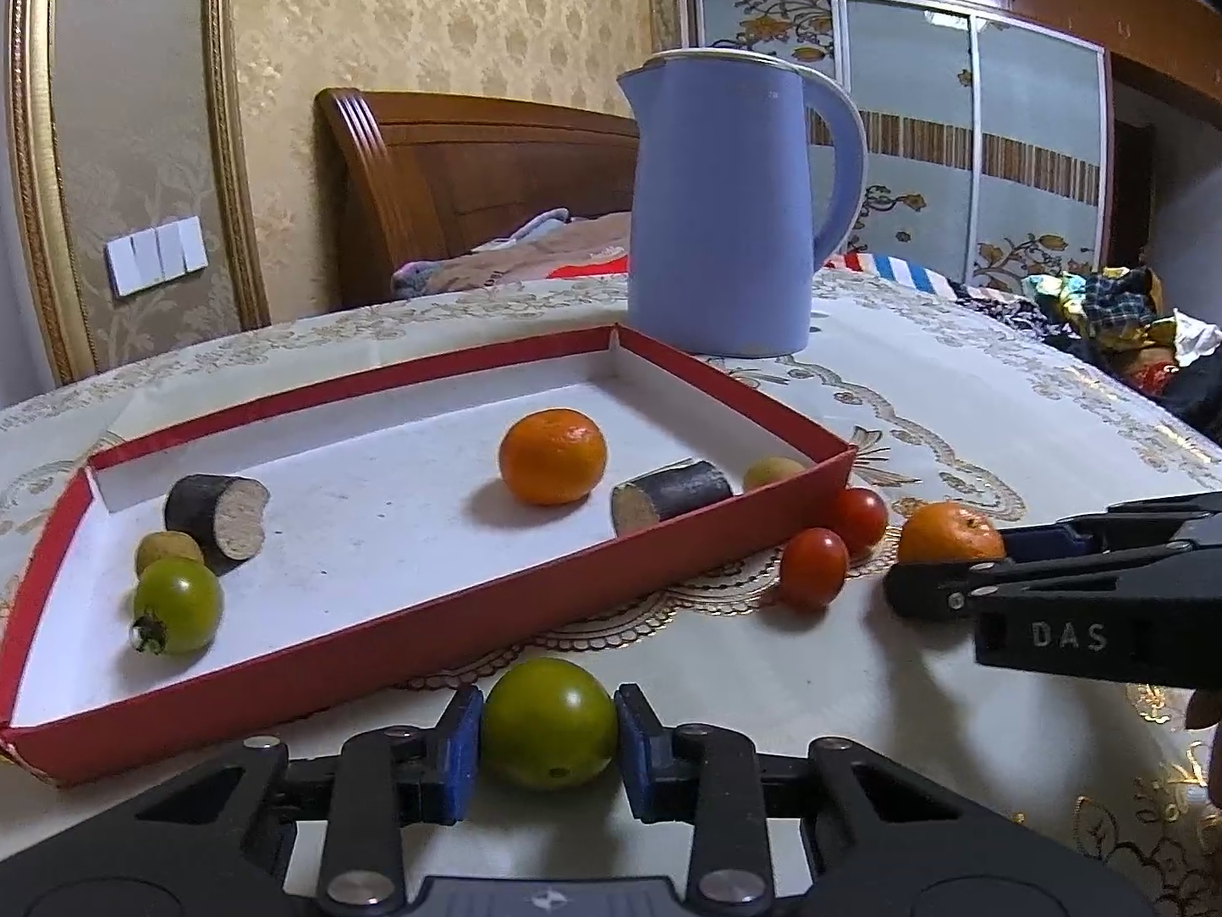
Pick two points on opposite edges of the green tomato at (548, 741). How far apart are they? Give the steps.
Real size ~ 3.2 cm
Edges: (542, 791), (559, 659)
Size in the image = sqrt((559 - 542)**2 + (791 - 659)**2) = 133 px
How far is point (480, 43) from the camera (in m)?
1.312
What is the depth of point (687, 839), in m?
0.143
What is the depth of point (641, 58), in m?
2.111
